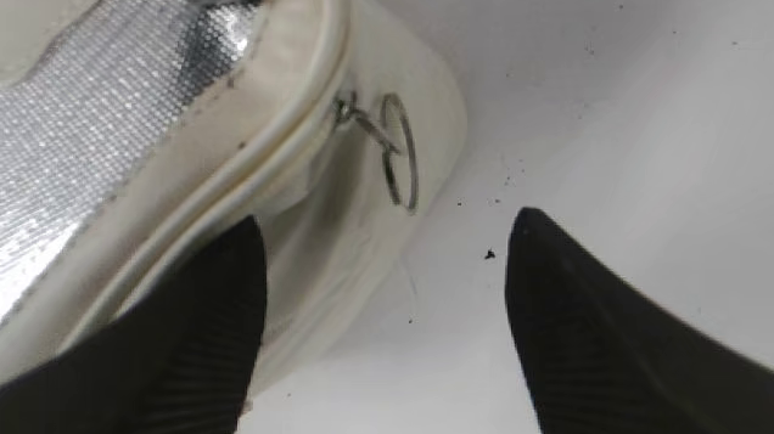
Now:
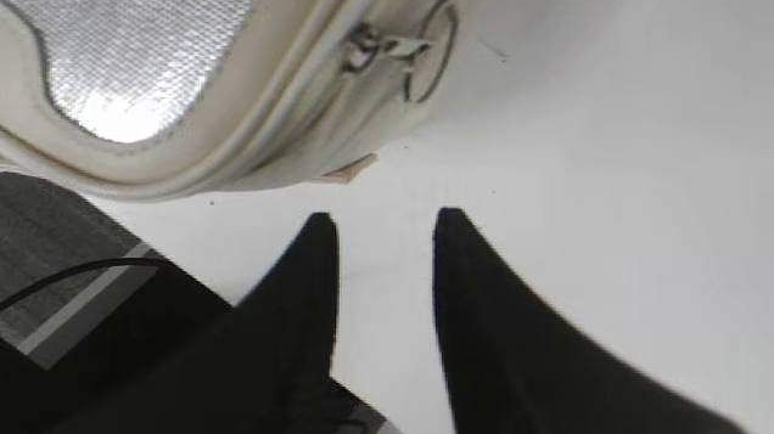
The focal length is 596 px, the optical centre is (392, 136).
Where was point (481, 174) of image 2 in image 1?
[377, 427]
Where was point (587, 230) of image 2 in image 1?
out of view
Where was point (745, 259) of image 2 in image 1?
out of view
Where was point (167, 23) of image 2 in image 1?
out of view
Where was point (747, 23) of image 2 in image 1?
hidden
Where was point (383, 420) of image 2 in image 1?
out of view
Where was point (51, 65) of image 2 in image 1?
out of view
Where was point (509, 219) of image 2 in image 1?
out of view
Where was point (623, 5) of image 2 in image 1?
hidden
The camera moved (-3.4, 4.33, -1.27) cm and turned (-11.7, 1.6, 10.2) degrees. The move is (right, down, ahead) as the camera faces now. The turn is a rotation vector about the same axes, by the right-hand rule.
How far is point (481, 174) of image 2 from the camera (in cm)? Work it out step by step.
In image 1: (377, 427)
Lens distortion: small
Without the rotation = (377, 427) rotated by (11.7, -1.6, -10.2) degrees = (400, 288)
Parallax in y = 288 - 174 = 114 px
Pixels from centre = 288 - 136 = 152 px
Depth = (focal length · move down - pixels from centre · move ahead) / parallax = (596 · 4.33 - 152 · (-1.27)) / 114 = (2580.68 - (-193.04)) / 114 = 2773.72 / 114 = 24.3 cm
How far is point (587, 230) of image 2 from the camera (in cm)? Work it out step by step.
In image 1: out of view, so can't triangulate
Depth by eye ≈ 23.7 cm
